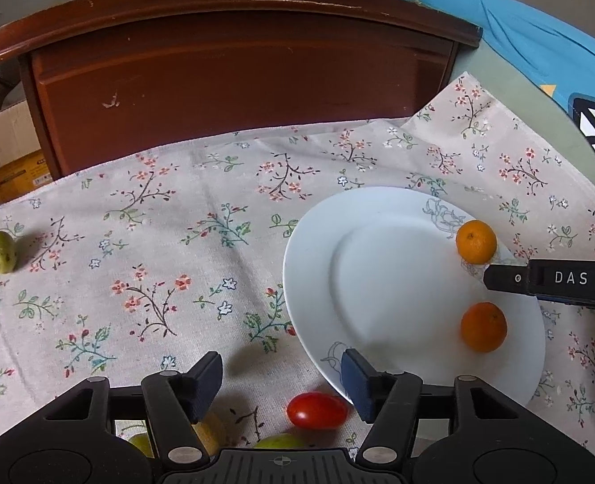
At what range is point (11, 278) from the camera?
0.596ft

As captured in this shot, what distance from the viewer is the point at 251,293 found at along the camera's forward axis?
0.20 m

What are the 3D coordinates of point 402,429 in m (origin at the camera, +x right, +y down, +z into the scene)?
(0.025, 0.043, 0.066)

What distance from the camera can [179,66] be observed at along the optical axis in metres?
0.23

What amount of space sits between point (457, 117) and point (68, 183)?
413 mm

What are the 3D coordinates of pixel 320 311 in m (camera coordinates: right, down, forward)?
(0.014, 0.040, 0.189)

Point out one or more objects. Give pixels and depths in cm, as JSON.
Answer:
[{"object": "speckled green fruit", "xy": [2, 252], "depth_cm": 17.5}, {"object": "white plate", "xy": [313, 273], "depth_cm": 20.6}, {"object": "floral tablecloth", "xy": [176, 219], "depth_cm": 23.7}, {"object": "cherry tomato", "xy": [317, 410], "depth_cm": 14.4}, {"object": "brown wooden cabinet", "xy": [237, 86], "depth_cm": 27.1}]

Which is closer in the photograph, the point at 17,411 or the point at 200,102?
the point at 17,411

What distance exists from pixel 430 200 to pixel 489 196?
0.11 meters

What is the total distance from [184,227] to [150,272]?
4.3 cm

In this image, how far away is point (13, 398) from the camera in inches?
4.97

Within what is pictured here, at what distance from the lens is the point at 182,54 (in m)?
0.23

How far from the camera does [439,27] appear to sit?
277 mm

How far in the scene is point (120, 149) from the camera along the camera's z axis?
260 millimetres

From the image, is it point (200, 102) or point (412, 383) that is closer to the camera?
point (412, 383)

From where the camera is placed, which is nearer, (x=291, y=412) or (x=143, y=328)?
(x=291, y=412)

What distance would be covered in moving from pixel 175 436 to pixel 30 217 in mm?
265

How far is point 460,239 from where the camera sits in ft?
0.79
